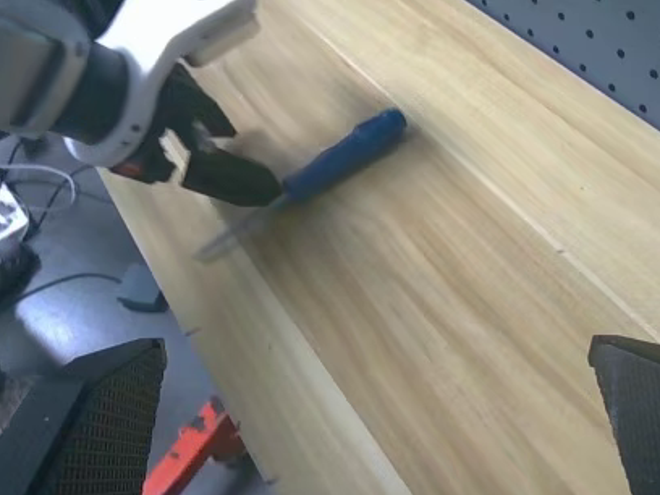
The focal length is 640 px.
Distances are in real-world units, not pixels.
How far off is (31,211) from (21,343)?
309 mm

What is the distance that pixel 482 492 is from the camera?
9.60 inches

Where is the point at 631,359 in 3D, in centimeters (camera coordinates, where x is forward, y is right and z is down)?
(9.0, 4.3, 1.6)

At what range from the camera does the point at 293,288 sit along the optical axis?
0.324 m

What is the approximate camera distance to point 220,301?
13.00 inches

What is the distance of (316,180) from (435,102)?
0.091m

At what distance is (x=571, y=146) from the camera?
34.5cm

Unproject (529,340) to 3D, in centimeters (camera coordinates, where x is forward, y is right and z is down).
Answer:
(27.9, 8.9, 4.1)

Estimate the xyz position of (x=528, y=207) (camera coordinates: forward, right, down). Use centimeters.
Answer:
(32.5, 10.1, -2.0)

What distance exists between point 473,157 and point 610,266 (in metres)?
0.098

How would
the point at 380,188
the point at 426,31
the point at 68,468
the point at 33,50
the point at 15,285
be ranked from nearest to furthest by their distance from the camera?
the point at 68,468, the point at 33,50, the point at 380,188, the point at 426,31, the point at 15,285

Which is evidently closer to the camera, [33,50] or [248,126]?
[33,50]

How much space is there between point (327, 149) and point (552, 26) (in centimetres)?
15.3

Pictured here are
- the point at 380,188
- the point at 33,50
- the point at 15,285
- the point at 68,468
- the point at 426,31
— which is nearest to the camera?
the point at 68,468

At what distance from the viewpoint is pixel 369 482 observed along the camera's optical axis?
0.837 ft

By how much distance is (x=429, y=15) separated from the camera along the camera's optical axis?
17.40 inches

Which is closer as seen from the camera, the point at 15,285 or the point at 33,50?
the point at 33,50

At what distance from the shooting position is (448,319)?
0.293 m

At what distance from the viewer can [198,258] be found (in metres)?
0.353

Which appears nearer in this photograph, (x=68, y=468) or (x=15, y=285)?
(x=68, y=468)

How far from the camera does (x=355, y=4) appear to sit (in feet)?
1.538

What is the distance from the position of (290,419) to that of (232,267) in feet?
0.323

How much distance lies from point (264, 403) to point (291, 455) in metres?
0.029
